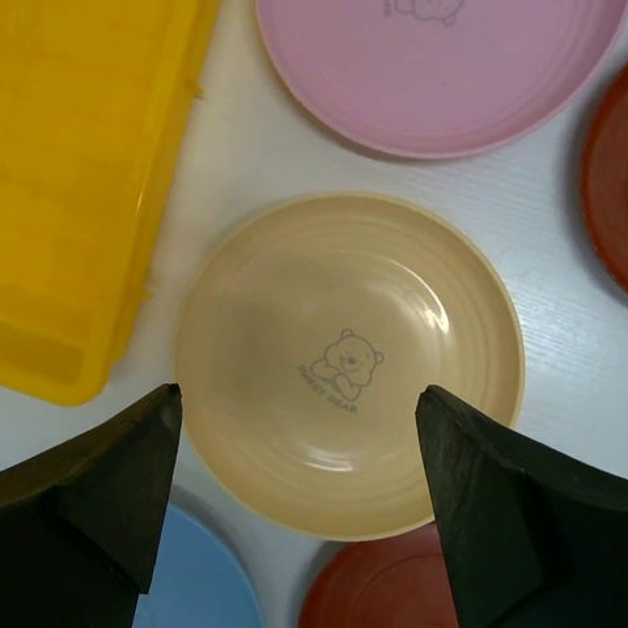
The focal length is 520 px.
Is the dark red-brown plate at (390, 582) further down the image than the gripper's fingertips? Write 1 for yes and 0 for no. 1.
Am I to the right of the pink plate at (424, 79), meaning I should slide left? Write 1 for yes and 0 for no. 0
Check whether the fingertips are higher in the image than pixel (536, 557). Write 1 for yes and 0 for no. 1.
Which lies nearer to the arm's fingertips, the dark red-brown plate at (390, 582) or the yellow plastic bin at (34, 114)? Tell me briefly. The dark red-brown plate is the closer one.
